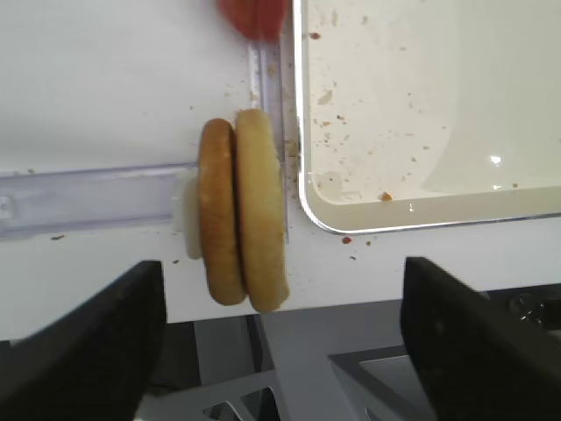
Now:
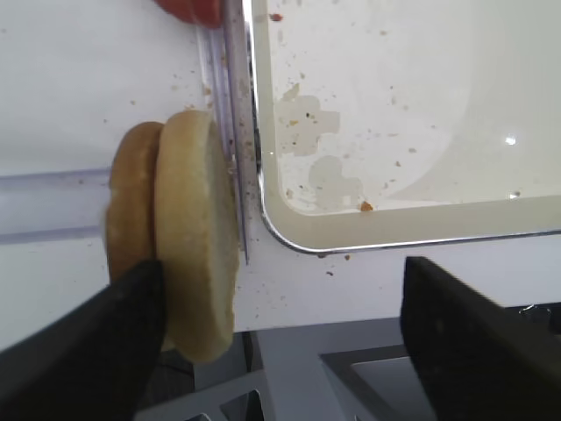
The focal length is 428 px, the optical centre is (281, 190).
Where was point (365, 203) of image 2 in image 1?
[385, 193]
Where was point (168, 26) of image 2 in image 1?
[225, 42]
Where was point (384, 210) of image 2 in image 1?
[401, 200]
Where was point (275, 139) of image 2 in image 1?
[310, 137]
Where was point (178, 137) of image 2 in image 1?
[255, 125]
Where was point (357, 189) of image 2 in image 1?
[379, 181]
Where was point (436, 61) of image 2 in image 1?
[445, 73]
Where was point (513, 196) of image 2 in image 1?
[506, 187]
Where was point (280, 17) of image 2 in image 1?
[318, 36]
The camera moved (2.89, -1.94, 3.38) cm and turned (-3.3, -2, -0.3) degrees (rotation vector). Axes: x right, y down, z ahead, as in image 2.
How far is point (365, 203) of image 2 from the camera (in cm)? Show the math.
Match in image 1: (385, 193)
Lens distortion: small
Without the rotation = (385, 193) rotated by (3.3, 2, 0.3) degrees = (401, 169)
Disparity in x = 401 − 365 = 36 px
Pixels from centre = 401 − 281 = 120 px
Depth = (focal length × move right − pixels from centre × move ahead) / disparity = (428 × 2.89 − 120 × 3.38) / 36 = (1236.92 − 405.6) / 36 = 831.32 / 36 = 23.1 cm
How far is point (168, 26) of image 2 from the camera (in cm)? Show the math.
Match in image 1: (225, 42)
Lens distortion: small
Without the rotation = (225, 42) rotated by (3.3, 2, 0.3) degrees = (240, 14)
Disparity in x = 240 − 168 = 72 px
Pixels from centre = 240 − 281 = -41 px
Depth = (focal length × move right − pixels from centre × move ahead) / disparity = (428 × 2.89 − (-41) × 3.38) / 72 = (1236.92 − (-138.58)) / 72 = 1375.5 / 72 = 19.1 cm
